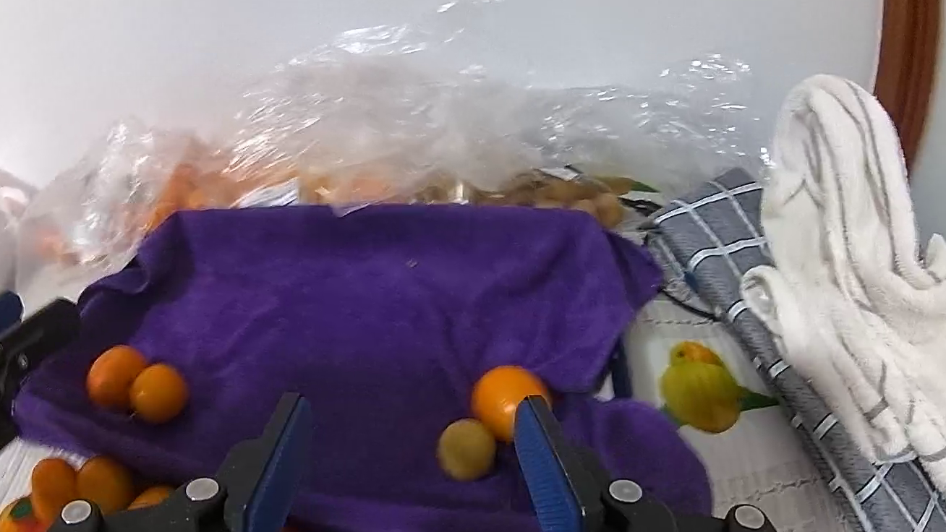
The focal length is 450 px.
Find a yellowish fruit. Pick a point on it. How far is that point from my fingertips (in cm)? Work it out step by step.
Where the fingertips would meet: at (415, 412), depth ≈ 12.9 cm
Yellowish fruit: at (466, 446), depth ≈ 17.2 cm
Forward = object depth − fingertip depth = 17.2 − 12.9 = 4.3 cm
Right of the fingertips ≈ 2.1 cm
Down from the fingertips ≈ 2.7 cm
Distance = √(forward² + right² + down²) = √(4.3² + 2.1² + 2.7²) = 5.5 cm
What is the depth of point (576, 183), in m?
0.308
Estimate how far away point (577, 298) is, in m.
0.238
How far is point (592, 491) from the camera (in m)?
0.074
